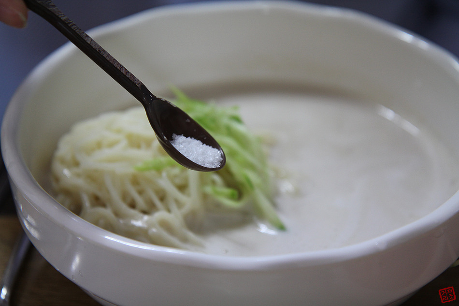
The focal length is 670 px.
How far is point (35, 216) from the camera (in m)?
0.232
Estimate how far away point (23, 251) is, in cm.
26.7
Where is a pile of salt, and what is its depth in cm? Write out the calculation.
Pixel: (197, 151)
Edge pixels: (172, 138), (221, 163)
Apparent size = √((221 - 172)² + (163 - 138)²) = 55 px
Physical size ≈ 2.1 cm
Distance = focal length × physical size / apparent size = 670 × 2.1 / 55 = 25.6 cm
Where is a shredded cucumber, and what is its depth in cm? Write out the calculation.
Pixel: (239, 159)
Edge pixels: (175, 88), (282, 229)
Apparent size = √((282 - 175)² + (229 - 88)²) = 177 px
Physical size ≈ 7.8 cm
Distance = focal length × physical size / apparent size = 670 × 7.8 / 177 = 29.5 cm
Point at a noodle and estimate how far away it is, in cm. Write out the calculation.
Pixel: (125, 186)
Edge pixels: (60, 140), (202, 225)
Apparent size = √((202 - 60)² + (225 - 140)²) = 165 px
Physical size ≈ 7.0 cm
Distance = focal length × physical size / apparent size = 670 × 7.0 / 165 = 28.4 cm
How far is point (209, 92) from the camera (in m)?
0.363
